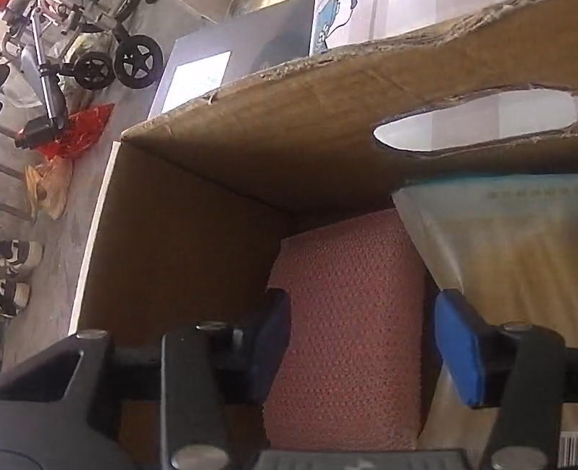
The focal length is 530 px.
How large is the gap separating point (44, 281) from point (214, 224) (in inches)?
74.01

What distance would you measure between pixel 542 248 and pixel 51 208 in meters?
2.005

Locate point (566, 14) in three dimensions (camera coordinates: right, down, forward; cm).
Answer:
(6.9, -5.5, 11.6)

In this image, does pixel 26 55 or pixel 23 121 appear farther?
pixel 23 121

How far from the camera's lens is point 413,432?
0.660 feet

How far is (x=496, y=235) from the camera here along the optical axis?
0.188 m

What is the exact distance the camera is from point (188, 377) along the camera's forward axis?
80 mm

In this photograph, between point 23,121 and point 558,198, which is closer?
point 558,198

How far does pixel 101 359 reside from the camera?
0.084 meters

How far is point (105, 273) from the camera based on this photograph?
216 mm

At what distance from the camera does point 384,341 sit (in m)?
0.220

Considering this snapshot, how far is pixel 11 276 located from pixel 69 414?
7.399 feet

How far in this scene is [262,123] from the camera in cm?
20.0

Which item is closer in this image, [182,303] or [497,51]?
[497,51]

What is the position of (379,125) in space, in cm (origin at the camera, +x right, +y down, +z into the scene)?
(3.2, -3.9, 18.8)

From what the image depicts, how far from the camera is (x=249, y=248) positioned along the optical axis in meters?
0.266

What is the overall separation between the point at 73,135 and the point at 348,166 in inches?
72.79
